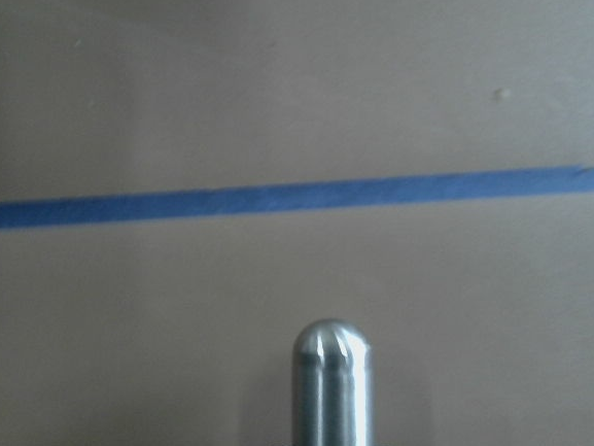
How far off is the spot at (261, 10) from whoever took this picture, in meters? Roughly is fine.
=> 0.18 m.
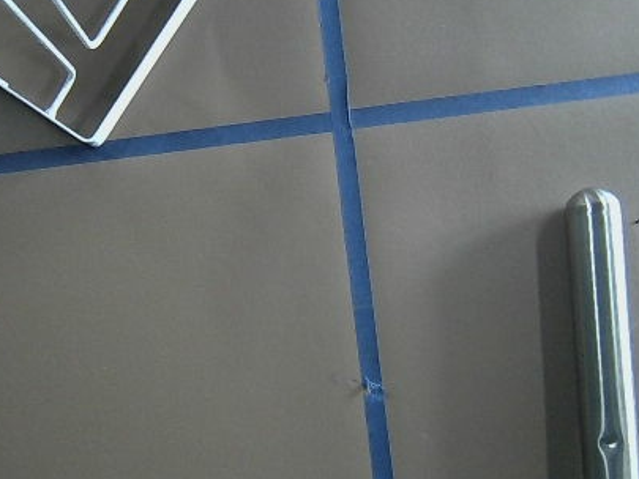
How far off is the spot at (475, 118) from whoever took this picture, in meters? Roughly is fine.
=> 0.37 m.
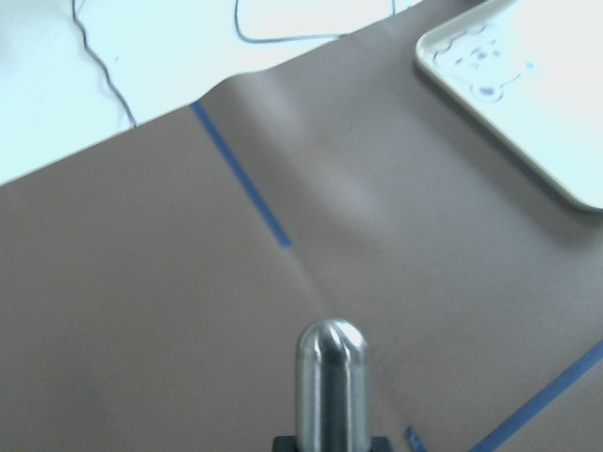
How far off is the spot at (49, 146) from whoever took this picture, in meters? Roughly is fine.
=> 0.50 m.
